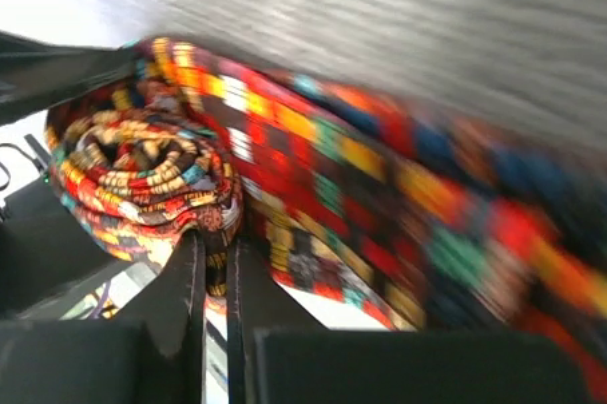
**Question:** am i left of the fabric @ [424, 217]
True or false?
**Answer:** true

